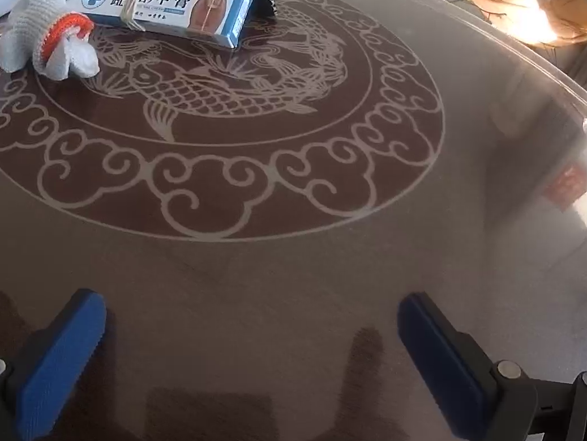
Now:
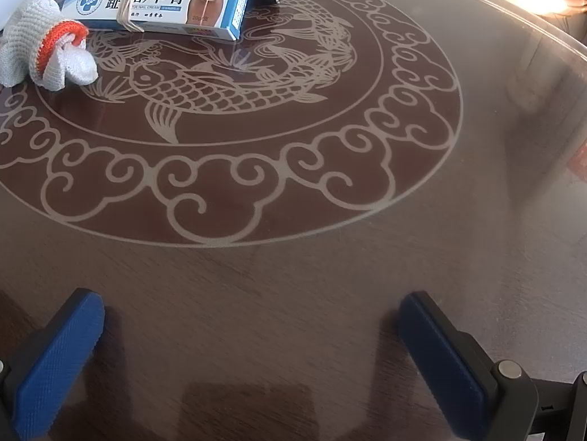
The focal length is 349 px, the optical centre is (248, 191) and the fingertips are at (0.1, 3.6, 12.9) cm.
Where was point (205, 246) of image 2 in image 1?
[196, 240]
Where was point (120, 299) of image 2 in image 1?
[112, 287]
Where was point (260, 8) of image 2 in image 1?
[258, 19]
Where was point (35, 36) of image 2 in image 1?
[42, 25]
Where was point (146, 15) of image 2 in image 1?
[150, 15]
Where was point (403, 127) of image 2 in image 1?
[386, 142]
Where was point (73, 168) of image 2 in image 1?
[71, 157]
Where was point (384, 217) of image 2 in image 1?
[364, 224]
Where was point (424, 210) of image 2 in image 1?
[402, 220]
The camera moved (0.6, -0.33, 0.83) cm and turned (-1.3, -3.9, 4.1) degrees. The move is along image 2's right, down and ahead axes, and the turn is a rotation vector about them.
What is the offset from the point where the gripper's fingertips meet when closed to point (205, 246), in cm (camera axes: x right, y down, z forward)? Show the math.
Same point in image 1: (196, 240)
Lens distortion: small
Without the rotation = (196, 240) rotated by (1.3, 3.9, -4.1) degrees = (223, 234)
Disparity in x = 223 - 205 = 18 px
Pixels from centre = 223 - 248 = -25 px
Depth = (focal length · move right - pixels from centre · move ahead) / disparity = (349 · 0.6 - (-25) · 0.83) / 18 = (209.4 - (-20.75)) / 18 = 230.15 / 18 = 12.8 cm
Right of the camera = (x - centre x) · depth / focal length = (205 - 248) · 12.8 / 349 = -1.6 cm
Down from the camera = (y - centre y) · depth / focal length = (246 - 191) · 12.8 / 349 = 2.0 cm
Offset = (right, down, depth) - fingertips = (-1.6, 2.0, 12.8) - (0.1, 3.6, 12.9) = (-1.7, -1.6, -0.1) cm
Between the fingers? maybe
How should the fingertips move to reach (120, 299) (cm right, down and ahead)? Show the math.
Same point in image 1: (112, 287)
Lens distortion: large, but it mostly cancels out here
Without the rotation = (112, 287) rotated by (1.3, 3.9, -4.1) degrees = (146, 285)
Disparity in x = 146 - 120 = 26 px
Pixels from centre = 146 - 248 = -102 px
Depth = (focal length · move right - pixels from centre · move ahead) / disparity = (349 · 0.6 - (-102) · 0.83) / 26 = (209.4 - (-84.66)) / 26 = 294.06 / 26 = 11.3 cm
Right of the camera ≈ -4.5 cm
Down from the camera ≈ 3.8 cm
Offset = (right, down, depth) - fingertips = (-4.5, 3.8, 11.3) - (0.1, 3.6, 12.9) = (-4.6, 0.2, -1.6) cm
Between the fingers? maybe
